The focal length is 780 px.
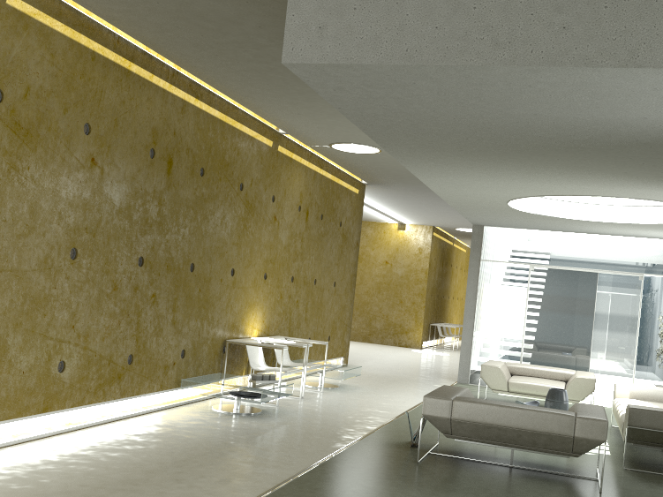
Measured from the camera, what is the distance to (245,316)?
9.56 metres

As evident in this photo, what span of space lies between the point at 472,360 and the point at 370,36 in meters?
9.36

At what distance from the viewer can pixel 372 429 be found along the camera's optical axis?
7.88 meters

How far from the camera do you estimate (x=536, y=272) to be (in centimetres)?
1291

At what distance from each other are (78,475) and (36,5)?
328 centimetres

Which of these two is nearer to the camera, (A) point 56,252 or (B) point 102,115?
(A) point 56,252

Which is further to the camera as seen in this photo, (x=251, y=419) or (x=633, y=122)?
(x=251, y=419)

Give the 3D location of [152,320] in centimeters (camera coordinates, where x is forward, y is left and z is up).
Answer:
(748, 171, -68)

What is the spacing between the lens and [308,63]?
4691 millimetres

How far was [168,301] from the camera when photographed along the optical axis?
7735 mm

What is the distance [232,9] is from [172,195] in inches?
97.1

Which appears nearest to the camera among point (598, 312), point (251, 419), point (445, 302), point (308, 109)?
point (251, 419)

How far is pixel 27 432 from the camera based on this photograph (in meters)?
5.94

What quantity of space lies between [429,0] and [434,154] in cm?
277

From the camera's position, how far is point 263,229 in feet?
32.4

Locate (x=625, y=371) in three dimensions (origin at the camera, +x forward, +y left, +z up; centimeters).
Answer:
(1237, -470, -196)

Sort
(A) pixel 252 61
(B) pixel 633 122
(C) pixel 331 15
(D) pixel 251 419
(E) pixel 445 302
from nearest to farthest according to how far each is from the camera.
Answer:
(C) pixel 331 15 < (B) pixel 633 122 < (A) pixel 252 61 < (D) pixel 251 419 < (E) pixel 445 302

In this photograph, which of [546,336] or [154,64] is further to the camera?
[546,336]

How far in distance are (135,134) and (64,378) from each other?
220cm

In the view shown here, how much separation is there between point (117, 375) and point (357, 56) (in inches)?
152

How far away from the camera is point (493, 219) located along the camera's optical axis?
12164 mm

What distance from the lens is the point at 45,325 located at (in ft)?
19.7

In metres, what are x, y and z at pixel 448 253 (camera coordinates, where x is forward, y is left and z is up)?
(23.49, -3.51, -0.16)
